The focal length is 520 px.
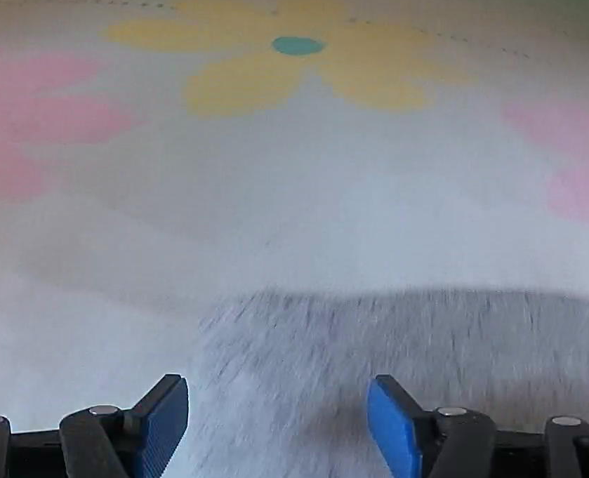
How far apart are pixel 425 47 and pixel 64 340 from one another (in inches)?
17.41

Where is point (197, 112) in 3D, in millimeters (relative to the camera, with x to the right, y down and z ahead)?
(-69, -91, 370)

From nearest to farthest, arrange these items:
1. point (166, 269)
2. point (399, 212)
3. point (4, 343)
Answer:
point (4, 343), point (166, 269), point (399, 212)

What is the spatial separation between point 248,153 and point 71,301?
0.155m

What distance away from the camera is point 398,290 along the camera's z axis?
284 millimetres

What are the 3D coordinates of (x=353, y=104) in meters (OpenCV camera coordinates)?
(0.046, -0.106, 0.408)

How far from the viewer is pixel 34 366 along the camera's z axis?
219 millimetres

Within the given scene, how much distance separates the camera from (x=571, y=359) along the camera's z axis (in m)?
0.265

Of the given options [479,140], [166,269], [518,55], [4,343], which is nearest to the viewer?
[4,343]

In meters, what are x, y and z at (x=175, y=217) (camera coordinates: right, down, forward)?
(-0.067, -0.013, 0.297)

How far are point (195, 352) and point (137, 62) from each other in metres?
0.273

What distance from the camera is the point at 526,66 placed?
0.529m

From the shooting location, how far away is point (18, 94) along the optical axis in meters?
0.359

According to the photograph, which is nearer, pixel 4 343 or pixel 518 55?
pixel 4 343

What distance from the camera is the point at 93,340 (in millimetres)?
234

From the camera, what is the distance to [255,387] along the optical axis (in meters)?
0.231

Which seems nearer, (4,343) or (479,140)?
(4,343)

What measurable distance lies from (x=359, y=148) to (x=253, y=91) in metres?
0.097

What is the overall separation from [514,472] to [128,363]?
0.600 feet

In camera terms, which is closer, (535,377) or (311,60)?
(535,377)

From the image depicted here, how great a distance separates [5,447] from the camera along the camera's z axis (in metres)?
0.080

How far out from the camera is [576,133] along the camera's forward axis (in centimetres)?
44.8

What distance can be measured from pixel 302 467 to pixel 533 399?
0.418 ft
